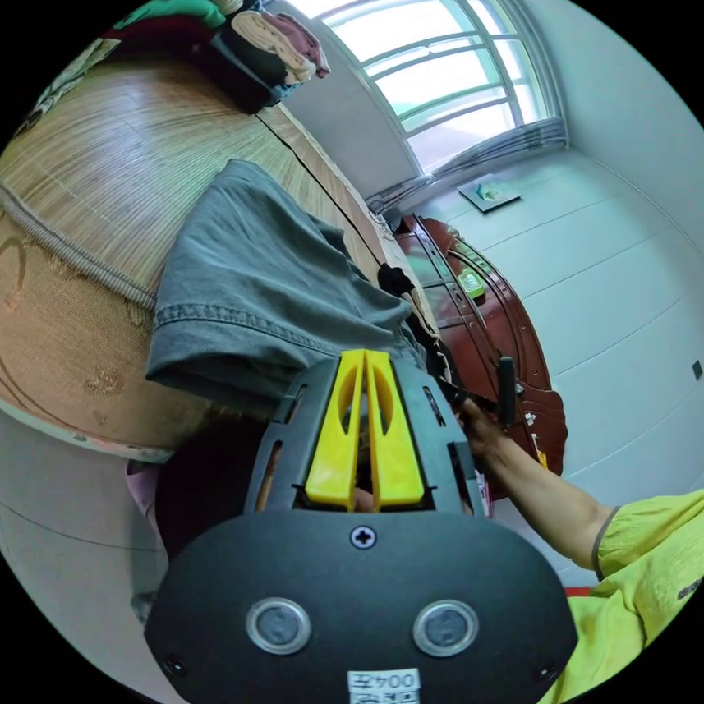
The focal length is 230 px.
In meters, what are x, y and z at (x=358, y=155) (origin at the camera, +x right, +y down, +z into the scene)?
(0.040, -1.876, 1.757)

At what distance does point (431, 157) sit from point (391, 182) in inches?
21.67

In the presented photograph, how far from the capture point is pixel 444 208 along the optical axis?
2.091 metres

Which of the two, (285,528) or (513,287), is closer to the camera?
(285,528)

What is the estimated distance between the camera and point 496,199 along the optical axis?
5.641ft

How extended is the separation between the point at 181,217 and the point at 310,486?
24.7 cm

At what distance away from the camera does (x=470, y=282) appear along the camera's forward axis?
153.7 centimetres

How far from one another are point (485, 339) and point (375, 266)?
81.9 centimetres

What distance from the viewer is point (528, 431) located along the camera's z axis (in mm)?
942

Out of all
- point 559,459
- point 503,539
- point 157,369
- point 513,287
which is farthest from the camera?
point 513,287

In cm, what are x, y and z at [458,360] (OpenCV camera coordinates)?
(59.3, 4.4, 120.6)

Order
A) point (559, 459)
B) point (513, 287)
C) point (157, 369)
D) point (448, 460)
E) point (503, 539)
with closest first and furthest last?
1. point (503, 539)
2. point (448, 460)
3. point (157, 369)
4. point (559, 459)
5. point (513, 287)

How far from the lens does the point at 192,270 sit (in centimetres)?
12.8

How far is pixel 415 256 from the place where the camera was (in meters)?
1.772

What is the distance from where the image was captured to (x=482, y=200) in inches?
71.38

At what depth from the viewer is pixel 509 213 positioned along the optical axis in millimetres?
1618

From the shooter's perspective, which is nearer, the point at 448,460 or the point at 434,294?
the point at 448,460

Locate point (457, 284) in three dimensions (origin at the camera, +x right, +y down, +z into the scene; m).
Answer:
(0.734, -0.478, 1.490)

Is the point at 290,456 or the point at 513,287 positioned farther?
the point at 513,287

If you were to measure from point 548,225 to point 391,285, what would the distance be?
5.903ft

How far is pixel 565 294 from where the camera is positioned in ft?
3.795

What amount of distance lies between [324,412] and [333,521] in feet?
0.137

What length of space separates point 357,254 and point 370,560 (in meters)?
0.757
